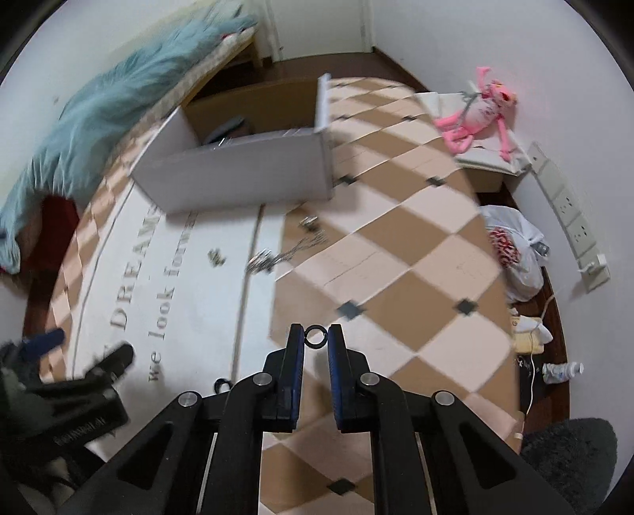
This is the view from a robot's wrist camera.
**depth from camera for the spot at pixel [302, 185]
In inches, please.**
7.4 in

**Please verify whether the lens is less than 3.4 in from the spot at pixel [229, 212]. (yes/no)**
no

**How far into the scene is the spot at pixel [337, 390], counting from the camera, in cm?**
7.3 cm

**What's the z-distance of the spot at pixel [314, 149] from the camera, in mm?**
154 mm

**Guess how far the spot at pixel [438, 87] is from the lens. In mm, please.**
872 mm

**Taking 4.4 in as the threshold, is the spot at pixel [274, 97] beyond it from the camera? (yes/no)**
yes

